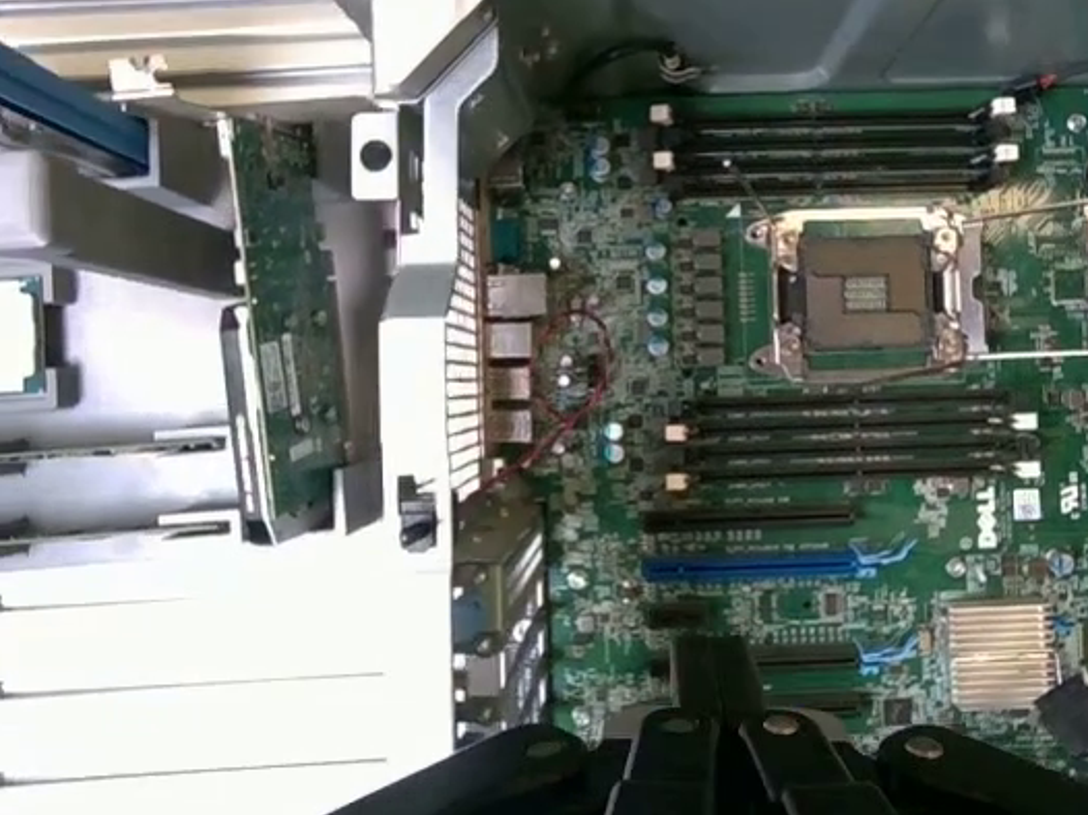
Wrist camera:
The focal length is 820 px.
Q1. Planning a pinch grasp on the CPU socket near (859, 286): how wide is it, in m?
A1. 0.085

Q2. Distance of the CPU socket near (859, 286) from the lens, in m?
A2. 0.361

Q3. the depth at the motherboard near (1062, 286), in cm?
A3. 36.1

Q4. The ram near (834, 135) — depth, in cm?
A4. 36.0

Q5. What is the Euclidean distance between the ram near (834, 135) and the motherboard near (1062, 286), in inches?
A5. 4.8

